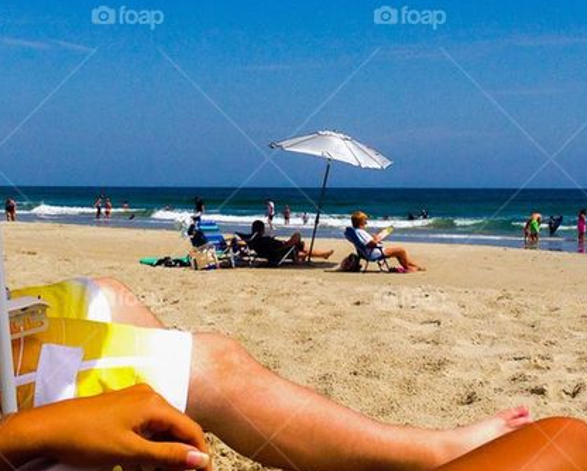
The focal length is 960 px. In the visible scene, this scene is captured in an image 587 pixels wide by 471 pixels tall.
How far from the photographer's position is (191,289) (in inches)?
328

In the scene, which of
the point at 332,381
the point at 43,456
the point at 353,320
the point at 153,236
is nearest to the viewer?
the point at 43,456

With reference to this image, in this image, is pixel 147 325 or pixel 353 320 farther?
pixel 353 320

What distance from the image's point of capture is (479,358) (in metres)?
4.75

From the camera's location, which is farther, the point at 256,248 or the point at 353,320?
the point at 256,248

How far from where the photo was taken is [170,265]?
15102mm

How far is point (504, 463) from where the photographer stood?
124 cm

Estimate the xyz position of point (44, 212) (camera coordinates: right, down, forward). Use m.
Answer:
(-11.52, -1.18, 46.13)

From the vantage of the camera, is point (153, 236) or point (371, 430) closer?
point (371, 430)

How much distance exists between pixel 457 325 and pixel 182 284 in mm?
3807

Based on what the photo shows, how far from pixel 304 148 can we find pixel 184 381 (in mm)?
14075

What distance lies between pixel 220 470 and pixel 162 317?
3.36 meters

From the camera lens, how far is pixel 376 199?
56393 millimetres

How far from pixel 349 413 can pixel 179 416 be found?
38.4 inches

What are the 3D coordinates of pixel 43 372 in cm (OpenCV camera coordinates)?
(-61, 33, 246)

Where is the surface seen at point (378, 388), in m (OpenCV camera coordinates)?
(0.38, 0.66, 4.27)

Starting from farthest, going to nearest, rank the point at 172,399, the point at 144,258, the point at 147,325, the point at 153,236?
the point at 153,236
the point at 144,258
the point at 147,325
the point at 172,399

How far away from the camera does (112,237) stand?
83.6 ft

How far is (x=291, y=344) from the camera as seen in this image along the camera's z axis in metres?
5.35

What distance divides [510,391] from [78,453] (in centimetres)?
305

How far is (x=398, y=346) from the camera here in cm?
506

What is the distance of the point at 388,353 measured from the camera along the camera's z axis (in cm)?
490

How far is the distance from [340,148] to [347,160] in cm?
50
